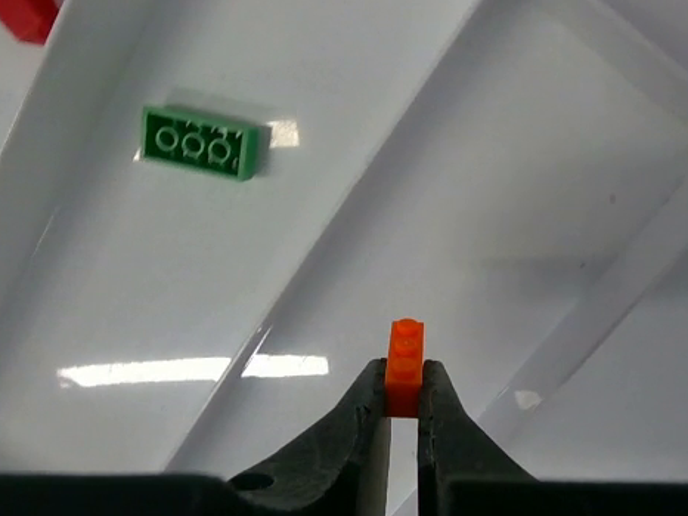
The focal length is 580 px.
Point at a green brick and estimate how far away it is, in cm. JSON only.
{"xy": [204, 144], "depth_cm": 17.1}
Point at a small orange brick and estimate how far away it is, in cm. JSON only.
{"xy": [408, 346], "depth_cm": 13.0}
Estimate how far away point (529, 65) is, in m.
0.167
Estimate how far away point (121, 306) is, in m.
0.199
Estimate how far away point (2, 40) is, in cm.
17.4
